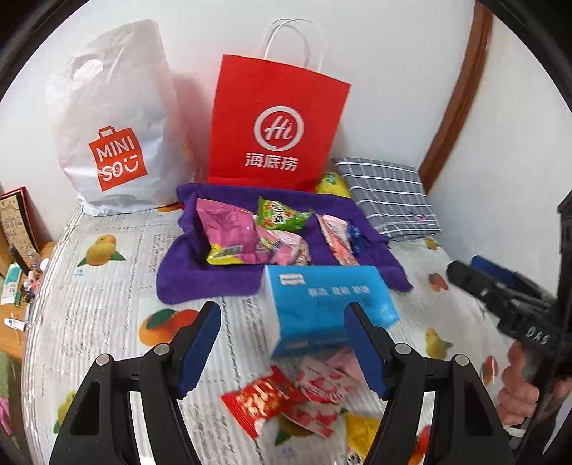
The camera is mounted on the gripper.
Of the purple towel at (x=200, y=283) and the red paper bag at (x=277, y=122), the more distant from the viewpoint is the red paper bag.
The distance between the lens and point (x=138, y=291) is 23 cm.
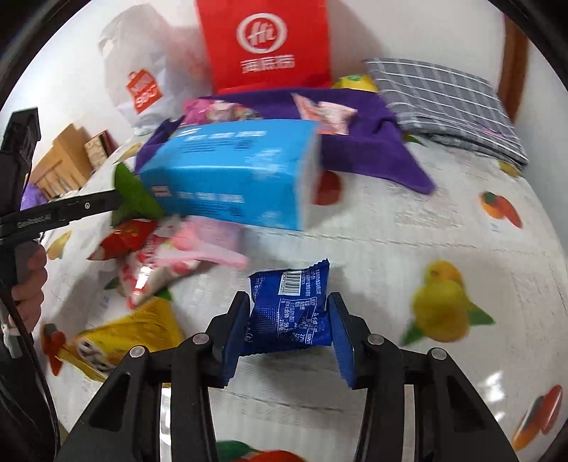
Of point (x=236, y=158) and the blue snack packet at (x=289, y=309), the more distant from the viewpoint is point (x=236, y=158).
The distance between the lens and the blue tissue pack at (x=234, y=178) is 15 cm.
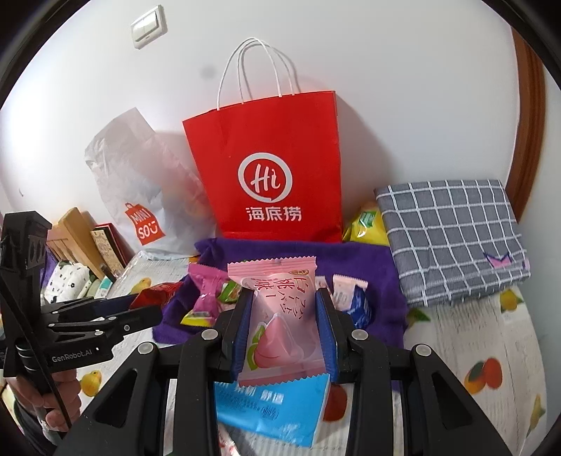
Of point (x=250, y=144) and the pale pink peach-print packet at (x=280, y=315), the more distant from the viewpoint is point (x=250, y=144).
The distance between the lens and the towel at (x=379, y=266) is 32 cm.
